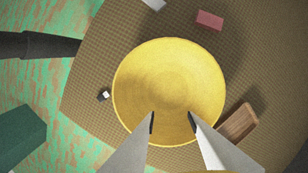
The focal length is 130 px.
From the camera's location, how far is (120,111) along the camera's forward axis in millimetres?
230

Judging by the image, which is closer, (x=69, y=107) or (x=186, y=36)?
(x=186, y=36)

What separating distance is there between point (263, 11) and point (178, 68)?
26.4 cm

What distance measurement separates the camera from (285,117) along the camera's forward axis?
0.255 metres

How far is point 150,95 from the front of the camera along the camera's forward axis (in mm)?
261

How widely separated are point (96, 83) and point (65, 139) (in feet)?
4.005

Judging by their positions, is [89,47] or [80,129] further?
[80,129]

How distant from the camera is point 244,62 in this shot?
238 mm

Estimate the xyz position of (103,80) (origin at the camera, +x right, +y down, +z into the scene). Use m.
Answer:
(-0.106, -0.012, 0.266)

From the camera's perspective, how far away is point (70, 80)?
27.2 cm

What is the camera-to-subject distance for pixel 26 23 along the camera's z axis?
84.2cm

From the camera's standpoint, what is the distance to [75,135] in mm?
1027

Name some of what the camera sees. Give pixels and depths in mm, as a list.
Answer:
- tray [237, 123]: 263 mm
- bowl [168, 89]: 257 mm
- USB stick [102, 96]: 265 mm
- block [208, 21]: 208 mm

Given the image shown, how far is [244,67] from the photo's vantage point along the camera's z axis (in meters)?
0.239

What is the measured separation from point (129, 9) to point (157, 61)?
0.120 m

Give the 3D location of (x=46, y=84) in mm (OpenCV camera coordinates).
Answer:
(-989, -8, 949)

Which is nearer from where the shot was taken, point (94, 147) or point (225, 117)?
point (225, 117)

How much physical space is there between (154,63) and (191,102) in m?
0.105
